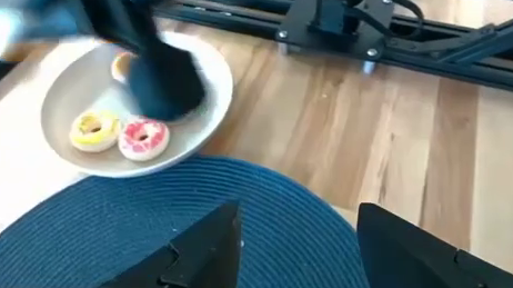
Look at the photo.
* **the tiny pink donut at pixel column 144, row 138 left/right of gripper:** left
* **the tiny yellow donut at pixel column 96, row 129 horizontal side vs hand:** left
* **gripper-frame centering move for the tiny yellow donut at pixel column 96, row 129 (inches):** left by 7.6 / down by 1.7
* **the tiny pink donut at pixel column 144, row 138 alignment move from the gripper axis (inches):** left by 5.6 / down by 1.9
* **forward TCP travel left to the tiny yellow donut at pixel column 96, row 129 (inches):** 10.1
